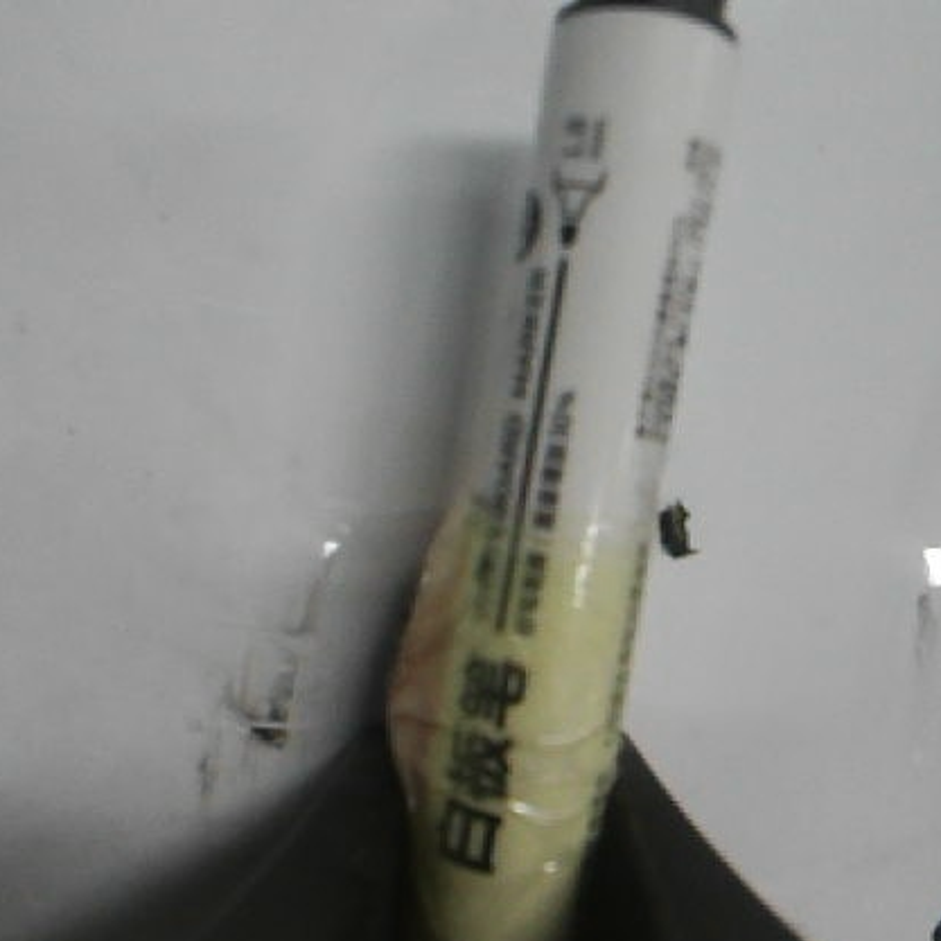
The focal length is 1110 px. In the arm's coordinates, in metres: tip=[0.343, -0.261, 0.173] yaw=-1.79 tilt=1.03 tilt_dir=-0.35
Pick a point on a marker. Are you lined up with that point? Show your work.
Marker: pixel (506, 689)
Spot straight below the gripper: (487, 812)
Gap right in the image ≈ -0.006 m
Gap up in the image ≈ 0.000 m
Image right, in the arm's axes = (cos(yaw), sin(yaw)) = (cos(-1.79), sin(-1.79)) = (-0.217, -0.976)
Image up, in the arm's axes = (-sin(yaw), cos(yaw)) = (0.976, -0.217)
Move = gap right × image right + gap up × image up = -0.006 × (-0.217, -0.976) + 0.000 × (0.976, -0.217) = (0.001, 0.006) m
Target = tip + move = (0.343, -0.261) + (0.001, 0.006) = (0.344, -0.255) m
Distance to move = √(0.001² + 0.006²) = 0.006 m
Lined up (within 0.02 m)? 0.006 < 0.02, so yes
